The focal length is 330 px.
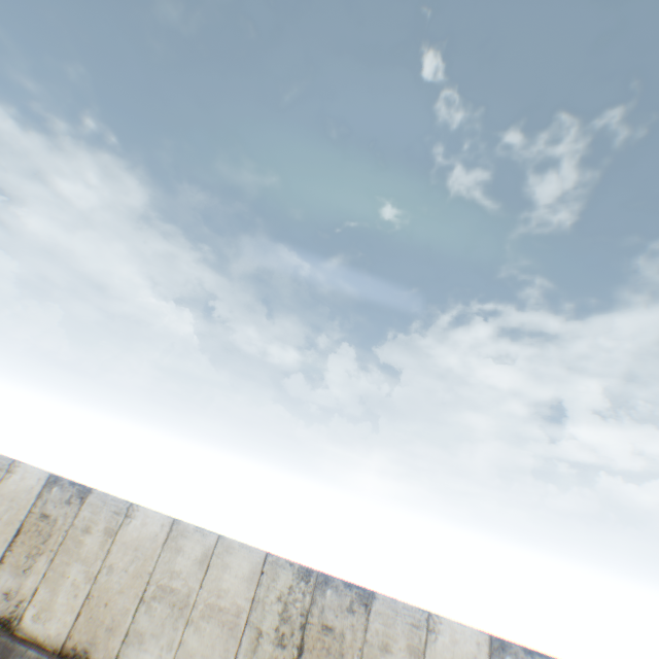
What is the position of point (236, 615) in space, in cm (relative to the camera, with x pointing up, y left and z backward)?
(-615, 201, -709)

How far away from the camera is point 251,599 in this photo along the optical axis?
7.19 meters

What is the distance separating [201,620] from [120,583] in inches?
81.6

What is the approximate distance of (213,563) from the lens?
754 centimetres

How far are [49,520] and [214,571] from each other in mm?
4442

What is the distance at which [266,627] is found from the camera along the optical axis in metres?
6.96

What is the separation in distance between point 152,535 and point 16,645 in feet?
10.5

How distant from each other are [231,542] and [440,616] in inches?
189

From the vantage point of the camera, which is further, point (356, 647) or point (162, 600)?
point (162, 600)

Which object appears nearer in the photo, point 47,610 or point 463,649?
point 463,649

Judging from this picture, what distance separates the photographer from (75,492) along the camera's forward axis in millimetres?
8414

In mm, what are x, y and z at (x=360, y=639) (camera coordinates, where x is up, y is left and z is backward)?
(-6386, -646, -6777)

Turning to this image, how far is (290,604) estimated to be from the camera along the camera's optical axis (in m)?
7.11

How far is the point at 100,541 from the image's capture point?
789cm

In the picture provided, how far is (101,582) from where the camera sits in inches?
296

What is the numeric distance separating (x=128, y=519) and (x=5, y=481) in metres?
3.69

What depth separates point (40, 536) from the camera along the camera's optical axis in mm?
8008

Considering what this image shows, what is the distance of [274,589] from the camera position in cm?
725

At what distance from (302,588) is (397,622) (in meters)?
2.10

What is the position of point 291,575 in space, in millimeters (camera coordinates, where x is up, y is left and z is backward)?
(-5476, 838, -7348)

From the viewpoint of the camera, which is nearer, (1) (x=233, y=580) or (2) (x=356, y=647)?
(2) (x=356, y=647)
